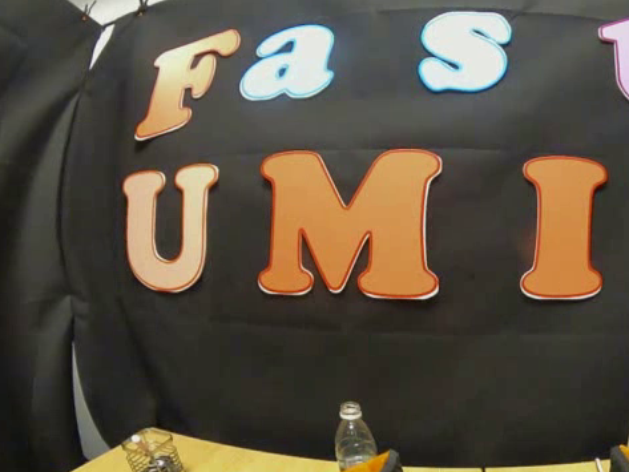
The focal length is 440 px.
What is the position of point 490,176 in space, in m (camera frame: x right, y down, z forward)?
(0.293, -0.124, 0.704)

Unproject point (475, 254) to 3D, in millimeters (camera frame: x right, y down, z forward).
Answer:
(271, 33, 702)

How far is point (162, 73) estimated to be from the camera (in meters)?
1.02

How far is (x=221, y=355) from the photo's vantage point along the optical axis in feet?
2.93

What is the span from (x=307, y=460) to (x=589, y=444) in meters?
0.57

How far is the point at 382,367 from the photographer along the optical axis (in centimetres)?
75.3

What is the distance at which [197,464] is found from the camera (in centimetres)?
79.8

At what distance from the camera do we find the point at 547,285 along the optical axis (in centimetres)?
64.9

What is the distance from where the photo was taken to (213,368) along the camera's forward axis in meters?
0.90

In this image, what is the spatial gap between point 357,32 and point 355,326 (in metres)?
0.67

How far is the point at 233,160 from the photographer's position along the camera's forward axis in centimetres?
90.7

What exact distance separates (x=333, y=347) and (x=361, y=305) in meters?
0.11

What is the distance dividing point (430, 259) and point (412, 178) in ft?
0.54

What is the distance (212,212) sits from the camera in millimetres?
916

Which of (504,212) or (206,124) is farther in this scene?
(206,124)

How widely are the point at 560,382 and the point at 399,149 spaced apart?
55.4 cm

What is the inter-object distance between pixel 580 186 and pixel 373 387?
1.826ft

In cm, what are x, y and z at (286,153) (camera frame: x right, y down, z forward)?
(-6.3, -18.2, 85.6)

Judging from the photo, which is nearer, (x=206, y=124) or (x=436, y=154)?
(x=436, y=154)

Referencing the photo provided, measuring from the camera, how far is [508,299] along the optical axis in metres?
0.67

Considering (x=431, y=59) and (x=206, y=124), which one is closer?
(x=431, y=59)
